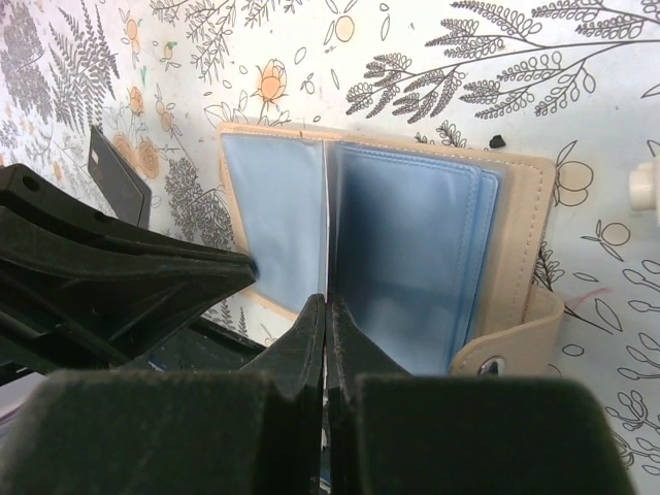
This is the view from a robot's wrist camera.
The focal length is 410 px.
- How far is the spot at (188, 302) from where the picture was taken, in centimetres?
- Roughly 22.1cm from the viewpoint.
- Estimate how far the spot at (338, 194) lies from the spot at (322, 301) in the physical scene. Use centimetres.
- 5.2cm or so.
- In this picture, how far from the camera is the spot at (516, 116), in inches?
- I'd say 4.9in.
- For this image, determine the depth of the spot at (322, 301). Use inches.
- Somewhere near 5.4in.
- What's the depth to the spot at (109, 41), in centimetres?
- Its depth is about 27.7cm.
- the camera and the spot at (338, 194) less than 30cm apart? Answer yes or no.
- Yes.
